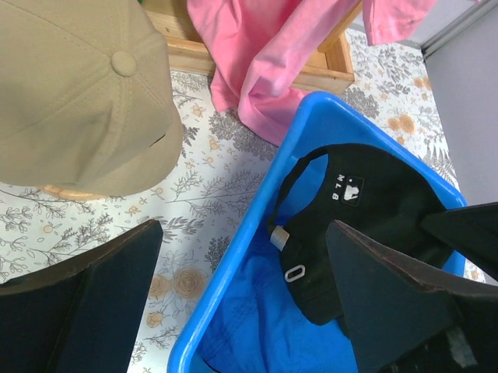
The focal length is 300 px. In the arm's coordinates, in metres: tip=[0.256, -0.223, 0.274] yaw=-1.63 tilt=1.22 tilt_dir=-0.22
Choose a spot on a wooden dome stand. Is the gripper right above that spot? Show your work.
Wooden dome stand: at (61, 193)
Going straight down, the gripper lands at: (163, 264)
Error right in the picture: about -0.125 m
Error up in the picture: about 0.075 m
Picture right, in the arm's axes = (cos(yaw), sin(yaw)) = (cos(-1.63), sin(-1.63)) = (-0.059, -0.998)
Picture up, in the arm's axes = (-sin(yaw), cos(yaw)) = (0.998, -0.059)
Move = error right * picture right + error up * picture up = -0.125 * (-0.059, -0.998) + 0.075 * (0.998, -0.059) = (0.082, 0.120) m
New position = tip + move = (0.256, -0.223) + (0.082, 0.120) = (0.338, -0.103) m
Length of the move = sqrt(0.082^2 + 0.120^2) = 0.145 m
Lined up (within 0.02 m)? 0.145 >= 0.02, so no
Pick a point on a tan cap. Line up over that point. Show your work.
Tan cap: at (90, 124)
Going straight down, the gripper lands at: (163, 264)
Error right in the picture: about -0.084 m
Error up in the picture: about 0.078 m
Picture right, in the arm's axes = (cos(yaw), sin(yaw)) = (cos(-1.63), sin(-1.63)) = (-0.059, -0.998)
Picture up, in the arm's axes = (-sin(yaw), cos(yaw)) = (0.998, -0.059)
Move = error right * picture right + error up * picture up = -0.084 * (-0.059, -0.998) + 0.078 * (0.998, -0.059) = (0.083, 0.079) m
New position = tip + move = (0.256, -0.223) + (0.083, 0.079) = (0.339, -0.144) m
Length of the move = sqrt(0.083^2 + 0.079^2) = 0.115 m
Lined up to begin with (within 0.02 m)? 0.115 >= 0.02, so no
